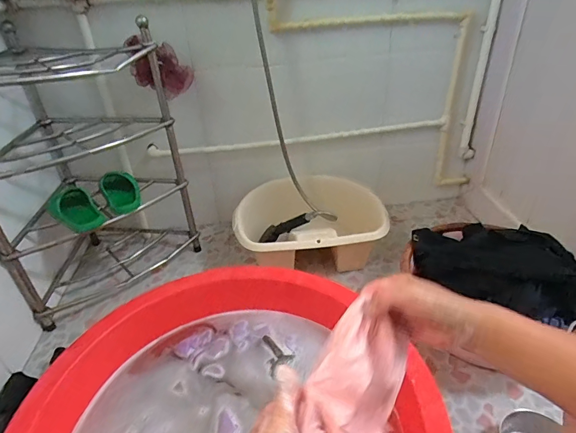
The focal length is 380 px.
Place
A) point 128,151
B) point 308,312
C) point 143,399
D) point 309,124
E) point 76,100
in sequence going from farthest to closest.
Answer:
1. point 309,124
2. point 128,151
3. point 76,100
4. point 308,312
5. point 143,399

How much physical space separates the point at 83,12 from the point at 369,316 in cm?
101.2

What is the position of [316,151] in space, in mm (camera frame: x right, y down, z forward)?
(98, -227, 1312)

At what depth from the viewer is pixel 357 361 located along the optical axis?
35.2 centimetres

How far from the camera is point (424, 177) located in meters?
1.372

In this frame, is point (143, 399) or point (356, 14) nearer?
point (143, 399)

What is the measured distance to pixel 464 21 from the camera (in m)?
1.083

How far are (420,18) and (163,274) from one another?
1061 mm

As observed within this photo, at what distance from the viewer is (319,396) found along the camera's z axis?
343 mm

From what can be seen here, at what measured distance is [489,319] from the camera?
1.142ft

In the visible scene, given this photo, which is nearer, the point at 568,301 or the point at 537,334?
the point at 537,334

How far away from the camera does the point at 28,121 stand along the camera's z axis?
100.7cm

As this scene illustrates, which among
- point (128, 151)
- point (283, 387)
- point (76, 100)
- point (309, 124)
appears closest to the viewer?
point (283, 387)

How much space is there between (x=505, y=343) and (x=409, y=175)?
1086 mm

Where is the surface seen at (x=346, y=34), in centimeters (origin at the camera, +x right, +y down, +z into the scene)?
(17.7, -55.0, 113.7)

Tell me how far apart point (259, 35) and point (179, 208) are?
1.976ft

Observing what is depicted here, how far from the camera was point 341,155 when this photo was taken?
4.286 feet

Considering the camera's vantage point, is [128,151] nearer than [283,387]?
No

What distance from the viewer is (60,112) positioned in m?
1.056

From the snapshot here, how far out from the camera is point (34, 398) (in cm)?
64.5

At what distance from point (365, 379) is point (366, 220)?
0.981 metres

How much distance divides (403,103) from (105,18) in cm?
101.0

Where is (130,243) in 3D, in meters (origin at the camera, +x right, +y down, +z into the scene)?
(-0.527, 0.091, 1.260)
